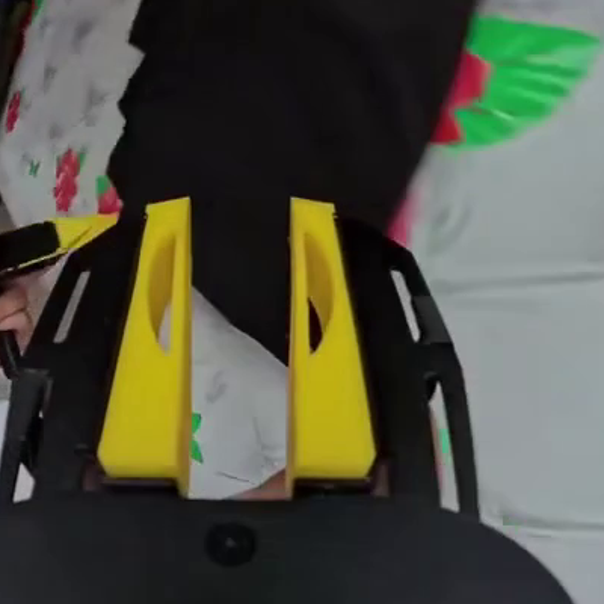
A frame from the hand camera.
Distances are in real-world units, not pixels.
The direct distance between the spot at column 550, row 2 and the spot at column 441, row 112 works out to 8.5 cm.
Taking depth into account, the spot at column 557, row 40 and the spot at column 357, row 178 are 13.0 cm apart.
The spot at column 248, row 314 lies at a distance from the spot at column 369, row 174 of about 12.1 cm.
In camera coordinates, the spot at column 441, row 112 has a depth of 20.8 cm.
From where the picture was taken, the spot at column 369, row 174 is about 21.7 cm away.
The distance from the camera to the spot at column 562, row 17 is 16.1 cm.
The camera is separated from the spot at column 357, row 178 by 22.1 cm.
